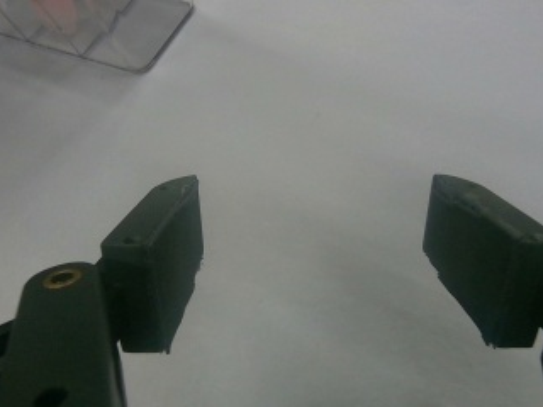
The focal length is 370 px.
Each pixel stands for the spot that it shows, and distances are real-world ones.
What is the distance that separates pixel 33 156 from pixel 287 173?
0.126 metres

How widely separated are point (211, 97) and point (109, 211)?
0.073 meters

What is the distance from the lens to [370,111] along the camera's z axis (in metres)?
0.168

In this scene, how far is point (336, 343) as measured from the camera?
12.7 cm

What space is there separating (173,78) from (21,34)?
10.3 cm

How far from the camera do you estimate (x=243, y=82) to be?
187 millimetres

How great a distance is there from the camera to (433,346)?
122 mm

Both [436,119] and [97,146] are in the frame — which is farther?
[97,146]

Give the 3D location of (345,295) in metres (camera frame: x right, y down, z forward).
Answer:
(0.027, 0.034, 0.134)

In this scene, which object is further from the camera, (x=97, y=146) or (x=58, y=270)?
(x=97, y=146)

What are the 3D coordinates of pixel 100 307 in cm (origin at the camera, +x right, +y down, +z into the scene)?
(-2.8, 1.7, 6.3)

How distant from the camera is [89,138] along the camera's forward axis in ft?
0.606

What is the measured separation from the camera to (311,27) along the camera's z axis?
7.76 inches

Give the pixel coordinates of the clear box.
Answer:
(89, 29)

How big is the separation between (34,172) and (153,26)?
102 mm

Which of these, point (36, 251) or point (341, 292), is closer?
point (341, 292)

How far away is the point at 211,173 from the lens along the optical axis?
0.165 metres

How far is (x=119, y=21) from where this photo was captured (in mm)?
216
